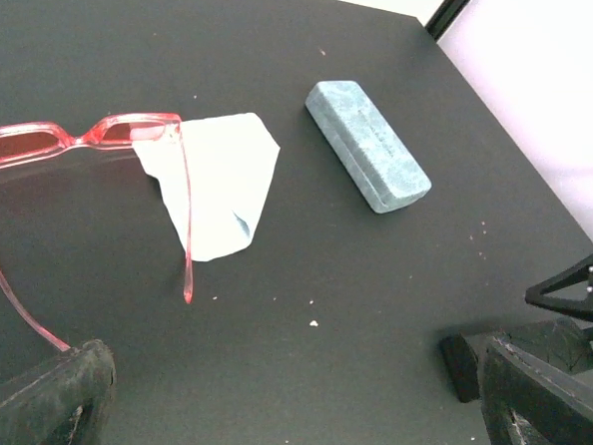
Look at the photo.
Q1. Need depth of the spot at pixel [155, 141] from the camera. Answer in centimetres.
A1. Approximately 32.3 centimetres.

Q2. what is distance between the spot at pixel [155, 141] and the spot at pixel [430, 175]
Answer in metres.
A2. Approximately 0.324 metres.

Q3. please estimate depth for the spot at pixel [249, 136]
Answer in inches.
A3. Approximately 15.1 inches.

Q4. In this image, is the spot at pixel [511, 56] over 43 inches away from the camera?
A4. No.

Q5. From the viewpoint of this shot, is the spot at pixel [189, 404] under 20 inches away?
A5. Yes.

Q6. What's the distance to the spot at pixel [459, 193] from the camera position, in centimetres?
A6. Approximately 49.0 centimetres.

